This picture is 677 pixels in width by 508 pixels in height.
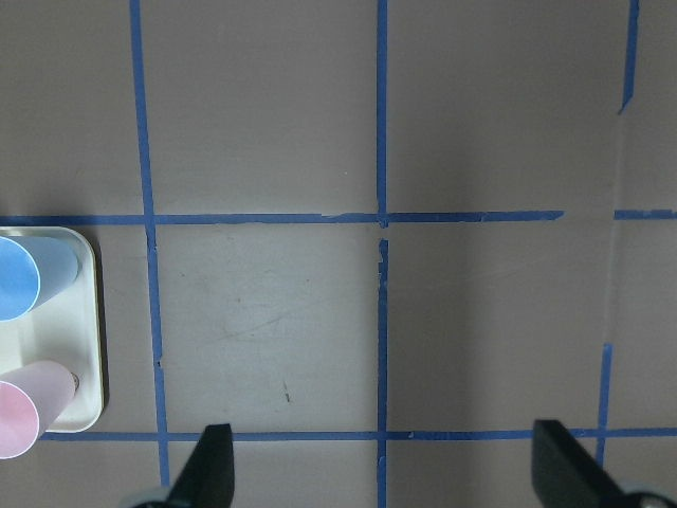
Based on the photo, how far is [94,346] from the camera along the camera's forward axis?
20.56 inches

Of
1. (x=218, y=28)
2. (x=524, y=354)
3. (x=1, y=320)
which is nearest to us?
(x=1, y=320)

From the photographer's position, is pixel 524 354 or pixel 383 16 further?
pixel 524 354

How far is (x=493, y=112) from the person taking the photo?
488 mm

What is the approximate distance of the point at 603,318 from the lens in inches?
20.50

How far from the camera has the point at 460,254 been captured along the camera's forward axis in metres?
0.510

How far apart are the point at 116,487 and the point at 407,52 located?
563 mm

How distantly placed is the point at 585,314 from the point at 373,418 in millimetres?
252

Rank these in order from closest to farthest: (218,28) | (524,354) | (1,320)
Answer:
1. (1,320)
2. (218,28)
3. (524,354)

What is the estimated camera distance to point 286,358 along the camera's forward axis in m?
0.527

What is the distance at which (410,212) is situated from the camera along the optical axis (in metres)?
0.504

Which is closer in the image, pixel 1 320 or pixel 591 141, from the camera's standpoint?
pixel 1 320

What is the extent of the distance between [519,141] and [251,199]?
0.277 m

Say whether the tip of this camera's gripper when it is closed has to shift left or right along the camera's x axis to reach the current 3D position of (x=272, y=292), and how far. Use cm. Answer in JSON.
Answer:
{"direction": "left", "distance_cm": 8.5}

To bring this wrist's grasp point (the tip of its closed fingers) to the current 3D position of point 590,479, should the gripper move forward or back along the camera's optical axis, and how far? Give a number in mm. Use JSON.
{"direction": "back", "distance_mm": 48}

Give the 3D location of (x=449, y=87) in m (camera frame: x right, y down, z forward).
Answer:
(0.106, -0.167, 0.485)

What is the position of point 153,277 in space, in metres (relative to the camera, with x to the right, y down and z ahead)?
(-0.197, 0.023, 0.515)

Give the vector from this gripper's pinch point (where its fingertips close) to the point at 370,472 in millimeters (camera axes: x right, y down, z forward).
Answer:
(20, 184, 387)

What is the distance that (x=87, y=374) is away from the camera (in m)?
0.527

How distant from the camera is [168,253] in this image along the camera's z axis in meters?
0.511

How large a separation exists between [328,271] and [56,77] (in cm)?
33.1

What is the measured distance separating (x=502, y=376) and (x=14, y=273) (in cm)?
51.6

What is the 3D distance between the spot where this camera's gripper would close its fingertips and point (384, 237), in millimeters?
357

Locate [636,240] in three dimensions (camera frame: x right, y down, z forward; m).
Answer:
(0.306, -0.016, 0.508)

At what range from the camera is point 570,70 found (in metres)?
0.482

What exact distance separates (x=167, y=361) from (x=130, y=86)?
0.937 ft

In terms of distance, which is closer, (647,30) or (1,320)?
(1,320)
